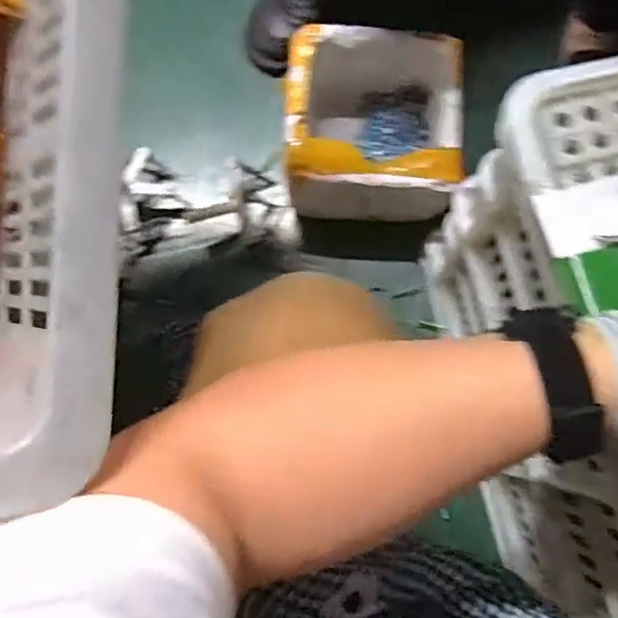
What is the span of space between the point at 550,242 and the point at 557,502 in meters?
0.25

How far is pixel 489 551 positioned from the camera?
0.73 metres

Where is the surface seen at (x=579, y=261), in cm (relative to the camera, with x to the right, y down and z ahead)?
(17.0, -3.0, 38.7)

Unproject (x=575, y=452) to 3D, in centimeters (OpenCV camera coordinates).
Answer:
(12.4, 6.6, 29.2)

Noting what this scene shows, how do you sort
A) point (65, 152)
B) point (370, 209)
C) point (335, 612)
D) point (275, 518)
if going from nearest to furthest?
point (65, 152) → point (275, 518) → point (335, 612) → point (370, 209)

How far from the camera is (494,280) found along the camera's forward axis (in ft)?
1.84

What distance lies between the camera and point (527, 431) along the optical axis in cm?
27.4

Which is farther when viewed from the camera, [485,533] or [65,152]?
[485,533]

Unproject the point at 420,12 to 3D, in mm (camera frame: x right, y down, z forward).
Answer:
(157, -417, 856)

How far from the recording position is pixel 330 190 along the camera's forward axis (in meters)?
0.80

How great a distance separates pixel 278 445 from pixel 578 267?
22.9 centimetres

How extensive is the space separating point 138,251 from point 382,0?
471mm

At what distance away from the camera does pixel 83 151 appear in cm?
23.4

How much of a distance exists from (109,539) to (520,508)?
0.59 meters

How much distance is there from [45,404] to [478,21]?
32.69 inches

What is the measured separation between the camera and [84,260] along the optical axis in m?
0.24

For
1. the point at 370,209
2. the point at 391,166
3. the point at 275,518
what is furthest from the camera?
the point at 370,209

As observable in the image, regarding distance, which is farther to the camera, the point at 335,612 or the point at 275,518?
the point at 335,612

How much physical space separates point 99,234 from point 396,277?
59.0 centimetres

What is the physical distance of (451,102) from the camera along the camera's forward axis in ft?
2.29

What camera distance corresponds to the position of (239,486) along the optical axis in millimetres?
266

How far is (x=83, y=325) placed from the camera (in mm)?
239
